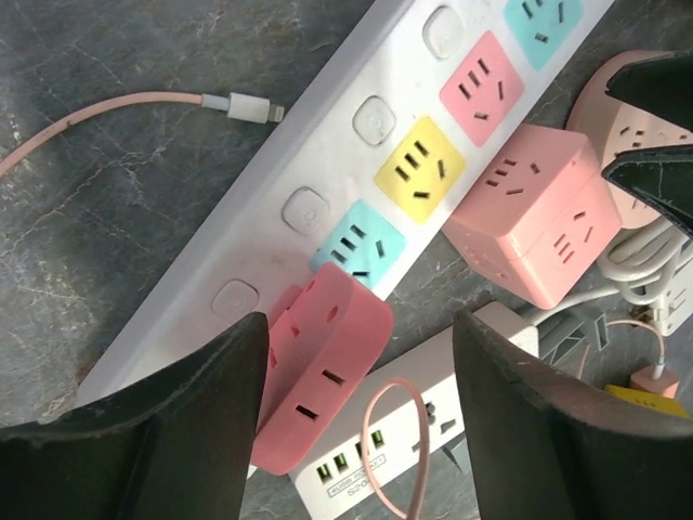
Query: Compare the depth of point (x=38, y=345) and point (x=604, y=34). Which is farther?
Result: point (x=604, y=34)
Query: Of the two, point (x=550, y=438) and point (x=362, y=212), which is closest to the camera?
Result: point (x=550, y=438)
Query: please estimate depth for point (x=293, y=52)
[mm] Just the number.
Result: 180
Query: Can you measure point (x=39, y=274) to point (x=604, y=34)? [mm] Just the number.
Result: 293
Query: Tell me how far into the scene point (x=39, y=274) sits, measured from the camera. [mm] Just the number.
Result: 168
